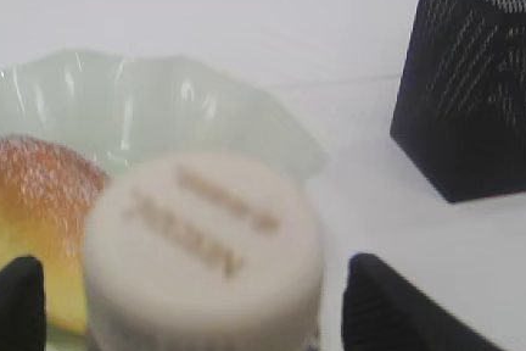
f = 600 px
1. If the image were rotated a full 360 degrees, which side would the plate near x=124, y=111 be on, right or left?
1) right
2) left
2)
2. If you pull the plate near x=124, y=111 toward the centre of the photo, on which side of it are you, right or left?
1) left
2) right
2)
